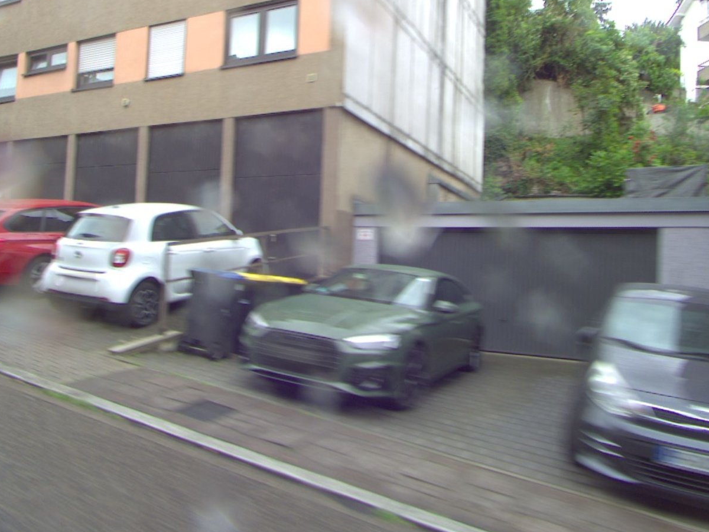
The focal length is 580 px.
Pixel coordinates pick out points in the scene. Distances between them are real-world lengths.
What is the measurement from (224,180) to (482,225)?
547 centimetres

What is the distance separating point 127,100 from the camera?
44.6 feet

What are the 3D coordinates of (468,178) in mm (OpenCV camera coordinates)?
(3720, -2750, 19033)

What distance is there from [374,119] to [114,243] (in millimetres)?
6575

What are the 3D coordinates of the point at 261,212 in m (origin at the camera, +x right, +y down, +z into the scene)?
(-1.93, -1.06, 11.98)

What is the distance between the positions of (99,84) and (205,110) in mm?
3668

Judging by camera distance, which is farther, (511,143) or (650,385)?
(511,143)

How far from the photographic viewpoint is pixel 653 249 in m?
9.58

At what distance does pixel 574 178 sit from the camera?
2279 centimetres

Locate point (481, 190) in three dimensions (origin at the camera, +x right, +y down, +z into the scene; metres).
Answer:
(4.63, -2.65, 21.21)

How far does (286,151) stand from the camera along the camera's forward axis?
11.7 metres

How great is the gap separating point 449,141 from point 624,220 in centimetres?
827

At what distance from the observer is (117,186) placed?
1386 cm

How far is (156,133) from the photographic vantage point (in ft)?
43.6

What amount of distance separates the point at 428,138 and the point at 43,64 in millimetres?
10479

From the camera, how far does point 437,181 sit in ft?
51.3

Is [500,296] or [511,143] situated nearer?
[500,296]

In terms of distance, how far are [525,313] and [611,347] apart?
550 cm

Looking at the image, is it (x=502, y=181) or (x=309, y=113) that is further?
(x=502, y=181)

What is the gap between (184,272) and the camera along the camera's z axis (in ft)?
27.5

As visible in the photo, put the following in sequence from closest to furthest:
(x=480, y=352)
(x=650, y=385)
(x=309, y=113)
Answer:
(x=650, y=385) < (x=480, y=352) < (x=309, y=113)

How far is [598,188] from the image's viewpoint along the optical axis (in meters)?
21.6

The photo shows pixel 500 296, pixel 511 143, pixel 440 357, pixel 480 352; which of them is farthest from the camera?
pixel 511 143
